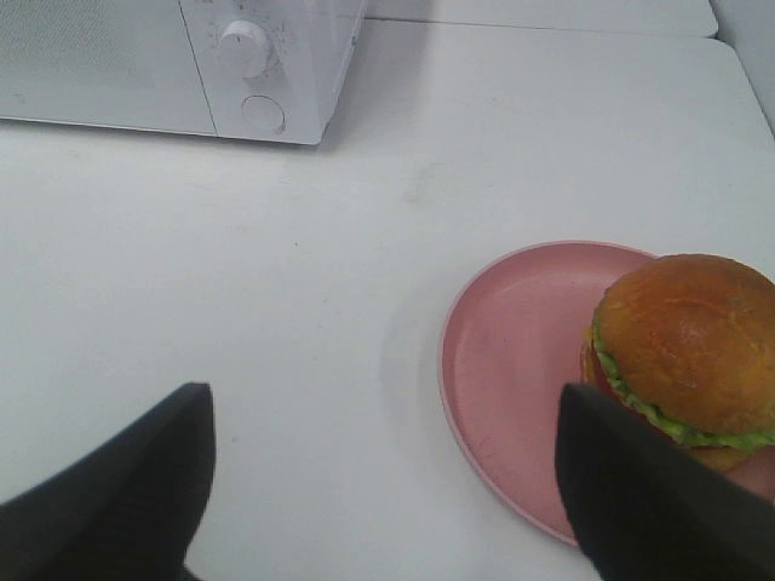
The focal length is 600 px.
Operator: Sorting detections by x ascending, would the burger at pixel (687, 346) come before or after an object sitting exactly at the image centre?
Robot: After.
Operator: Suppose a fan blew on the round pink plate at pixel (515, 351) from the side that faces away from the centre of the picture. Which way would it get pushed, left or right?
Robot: Left.
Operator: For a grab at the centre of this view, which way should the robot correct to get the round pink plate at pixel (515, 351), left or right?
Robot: Right.
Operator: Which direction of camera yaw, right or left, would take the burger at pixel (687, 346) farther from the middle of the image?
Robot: Left.
